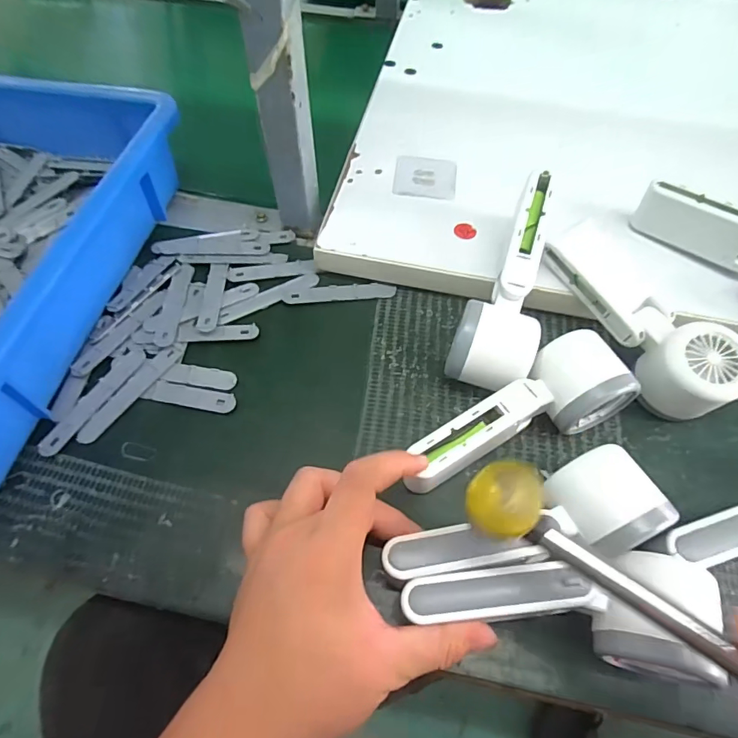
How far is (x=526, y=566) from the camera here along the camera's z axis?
0.247 m

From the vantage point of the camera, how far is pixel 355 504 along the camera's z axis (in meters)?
0.229

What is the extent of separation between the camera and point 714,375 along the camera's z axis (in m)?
0.304

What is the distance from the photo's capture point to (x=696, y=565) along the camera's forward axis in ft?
0.826

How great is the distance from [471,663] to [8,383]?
32.0 centimetres

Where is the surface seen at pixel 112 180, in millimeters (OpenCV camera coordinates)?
(-193, -141, 354)

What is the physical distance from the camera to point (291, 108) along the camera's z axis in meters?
0.334

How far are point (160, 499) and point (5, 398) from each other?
110 millimetres

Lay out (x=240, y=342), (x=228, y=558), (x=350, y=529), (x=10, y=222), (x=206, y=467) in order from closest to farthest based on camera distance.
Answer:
(x=350, y=529)
(x=228, y=558)
(x=206, y=467)
(x=240, y=342)
(x=10, y=222)

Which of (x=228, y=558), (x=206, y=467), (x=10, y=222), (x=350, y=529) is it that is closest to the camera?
(x=350, y=529)

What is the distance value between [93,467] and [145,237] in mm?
219

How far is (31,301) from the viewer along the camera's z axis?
0.293 metres

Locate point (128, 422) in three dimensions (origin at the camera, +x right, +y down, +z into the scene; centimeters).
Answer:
(-17.5, 4.0, 33.6)

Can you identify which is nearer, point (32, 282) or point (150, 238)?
point (32, 282)

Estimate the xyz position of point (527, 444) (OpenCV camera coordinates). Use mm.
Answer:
(114, 55, 333)

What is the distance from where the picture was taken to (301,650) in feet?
0.674

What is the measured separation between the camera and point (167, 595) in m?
0.276

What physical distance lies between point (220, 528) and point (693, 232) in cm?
42.3

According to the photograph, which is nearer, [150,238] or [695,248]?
[695,248]

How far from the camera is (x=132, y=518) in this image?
0.995 feet

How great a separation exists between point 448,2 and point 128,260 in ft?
1.761

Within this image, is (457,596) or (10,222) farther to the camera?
(10,222)

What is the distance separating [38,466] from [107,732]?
0.609 feet
